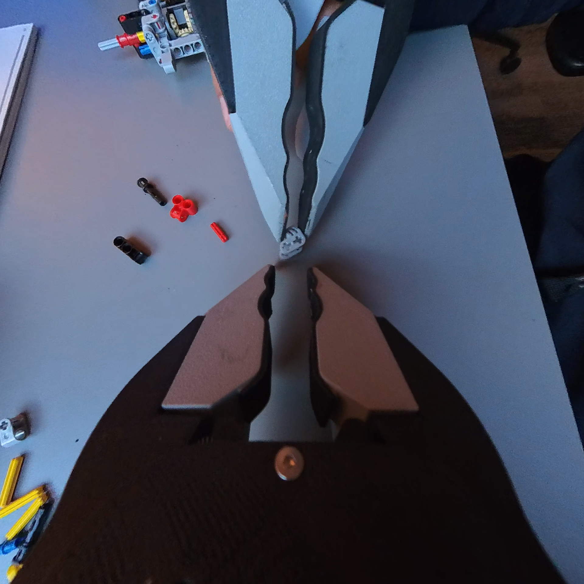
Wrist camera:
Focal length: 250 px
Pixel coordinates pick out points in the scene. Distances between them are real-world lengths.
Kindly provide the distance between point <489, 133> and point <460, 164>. roughly 3.3 cm
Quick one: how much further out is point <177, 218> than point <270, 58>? My estimate is 6.6 cm.
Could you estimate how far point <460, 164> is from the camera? Looks like 16.6 cm.
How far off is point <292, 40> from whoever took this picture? 9.7 cm or so.
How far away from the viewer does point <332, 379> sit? It's roughly 7.1 cm from the lens.
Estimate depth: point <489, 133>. About 17.0 cm from the camera.
